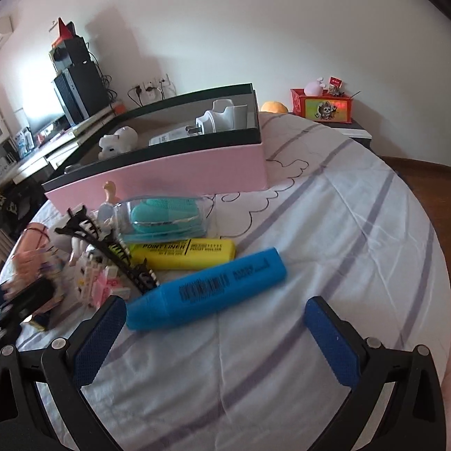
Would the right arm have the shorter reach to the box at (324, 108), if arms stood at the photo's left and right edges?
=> yes
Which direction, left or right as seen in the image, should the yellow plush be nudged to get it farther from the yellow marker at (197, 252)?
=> right
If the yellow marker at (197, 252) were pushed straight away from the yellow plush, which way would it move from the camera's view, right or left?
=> left
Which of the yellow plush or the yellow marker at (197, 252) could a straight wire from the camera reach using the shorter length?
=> the yellow marker
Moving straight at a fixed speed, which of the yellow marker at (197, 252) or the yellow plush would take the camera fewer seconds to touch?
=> the yellow marker
